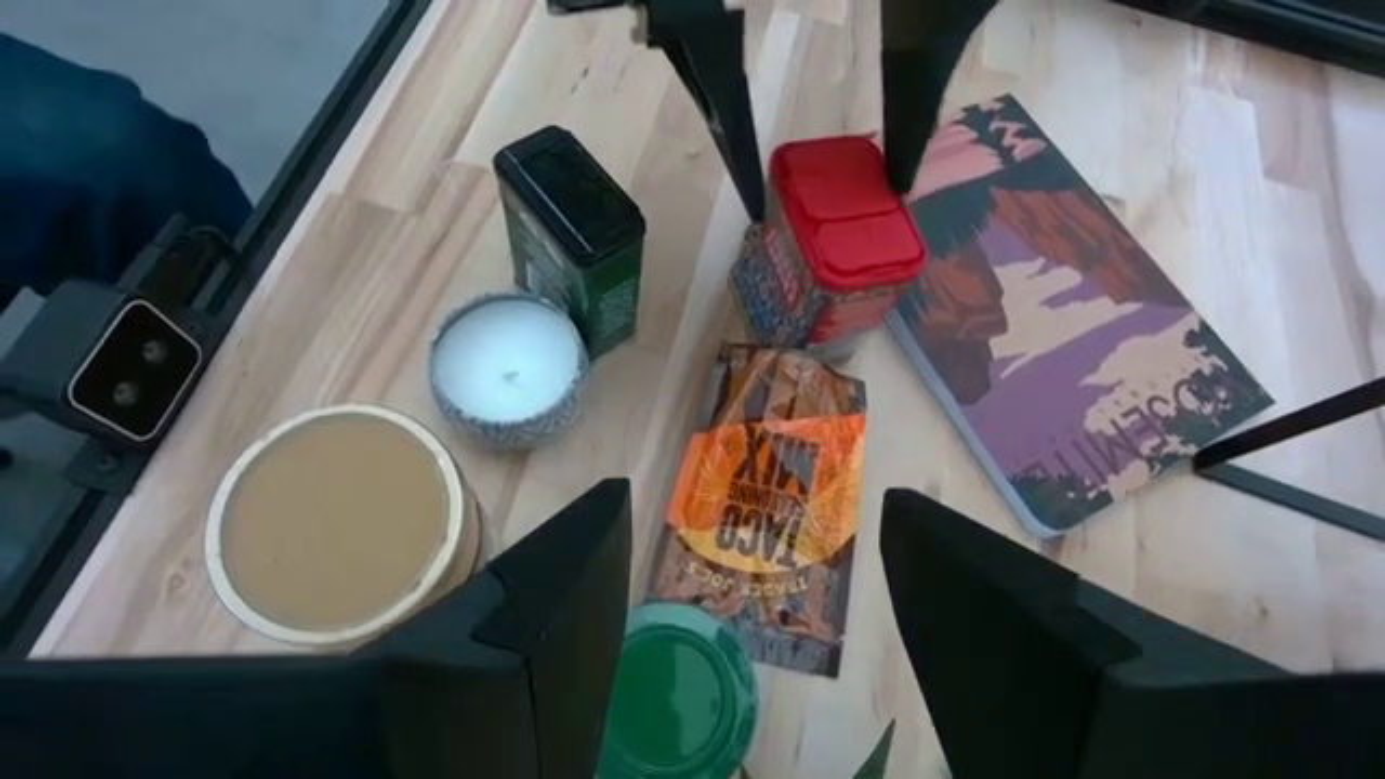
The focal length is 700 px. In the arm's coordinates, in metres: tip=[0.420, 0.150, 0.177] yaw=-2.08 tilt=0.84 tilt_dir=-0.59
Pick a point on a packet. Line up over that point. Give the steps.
Packet: pixel (771, 498)
Where the gripper would land: (710, 604)
Gap right in the image ~ 0.035 m
Gap up in the image ~ 0.060 m
Image right, in the arm's axes = (cos(yaw), sin(yaw)) = (cos(-2.08), sin(-2.08)) = (-0.487, -0.873)
Image up, in the arm's axes = (-sin(yaw), cos(yaw)) = (0.873, -0.487)
Move = gap right * image right + gap up * image up = 0.035 * (-0.487, -0.873) + 0.060 * (0.873, -0.487) = (0.035, -0.060) m
New position = tip + move = (0.420, 0.150) + (0.035, -0.060) = (0.455, 0.090) m
Length of the move = sqrt(0.035**2 + (-0.060)**2) = 0.069 m
Lined up before moving (within 0.02 m)? 0.069 >= 0.02, so no
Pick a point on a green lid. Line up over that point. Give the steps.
Green lid: pixel (676, 697)
Where the gripper would land: (710, 604)
Gap right in the image ~ -0.009 m
Gap up in the image ~ -0.022 m
Image right, in the arm's axes = (cos(yaw), sin(yaw)) = (cos(-2.08), sin(-2.08)) = (-0.487, -0.873)
Image up, in the arm's axes = (-sin(yaw), cos(yaw)) = (0.873, -0.487)
Move = gap right * image right + gap up * image up = -0.009 * (-0.487, -0.873) + (-0.022) * (0.873, -0.487) = (-0.015, 0.019) m
New position = tip + move = (0.420, 0.150) + (-0.015, 0.019) = (0.405, 0.169) m
Length of the move = sqrt((-0.015)**2 + 0.019**2) = 0.024 m
Lined up before moving (within 0.02 m)? 0.024 >= 0.02, so no
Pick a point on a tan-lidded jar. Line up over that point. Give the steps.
Tan-lidded jar: pixel (336, 531)
Where the gripper would land: (710, 604)
Gap right in the image ~ -0.092 m
Gap up in the image ~ 0.013 m
Image right, in the arm's axes = (cos(yaw), sin(yaw)) = (cos(-2.08), sin(-2.08)) = (-0.487, -0.873)
Image up, in the arm's axes = (-sin(yaw), cos(yaw)) = (0.873, -0.487)
Move = gap right * image right + gap up * image up = -0.092 * (-0.487, -0.873) + 0.013 * (0.873, -0.487) = (0.056, 0.074) m
New position = tip + move = (0.420, 0.150) + (0.056, 0.074) = (0.476, 0.224) m
Length of the move = sqrt(0.056**2 + 0.074**2) = 0.093 m
Lined up before moving (within 0.02 m)? 0.093 >= 0.02, so no
